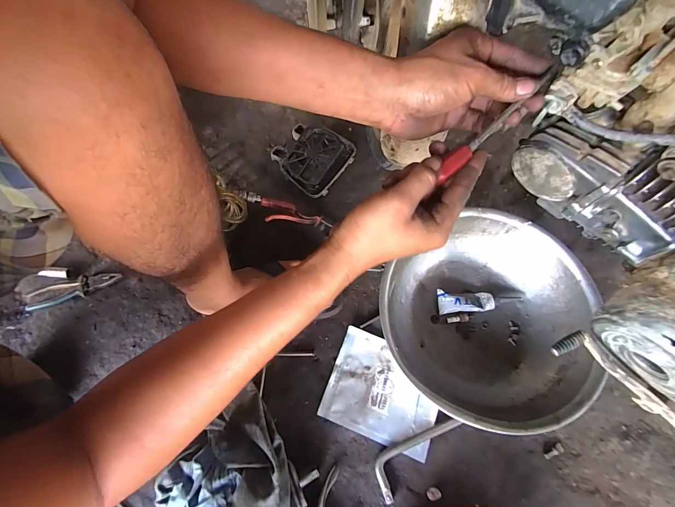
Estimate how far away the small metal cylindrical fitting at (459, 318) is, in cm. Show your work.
Edges: (446, 319), (470, 317)
True span across the line of sight ~ 4.7 cm
Span in pixels = sqrt((470 - 446)**2 + (319 - 317)**2) = 24 px
Focal length ~ 330 px
Distance from the camera = focal length * true span / span in pixels = 330 * 4.7 / 24 = 64.6 cm
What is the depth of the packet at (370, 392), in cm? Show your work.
Edges: (331, 370), (437, 416)
True span across the line of sight ~ 19.9 cm
Span in pixels = sqrt((437 - 331)**2 + (416 - 370)**2) = 116 px
Distance from the camera = focal length * true span / span in pixels = 330 * 19.9 / 116 = 56.6 cm
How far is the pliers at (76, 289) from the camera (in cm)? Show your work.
Edges: (20, 298), (120, 273)
True span across the line of sight ~ 20.2 cm
Span in pixels = sqrt((120 - 20)**2 + (298 - 273)**2) = 103 px
Distance from the camera = focal length * true span / span in pixels = 330 * 20.2 / 103 = 64.7 cm
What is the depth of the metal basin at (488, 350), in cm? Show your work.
Edges: (378, 304), (602, 304)
True span across the line of sight ~ 39.6 cm
Span in pixels = 602 - 378 = 224 px
Distance from the camera = focal length * true span / span in pixels = 330 * 39.6 / 224 = 58.3 cm
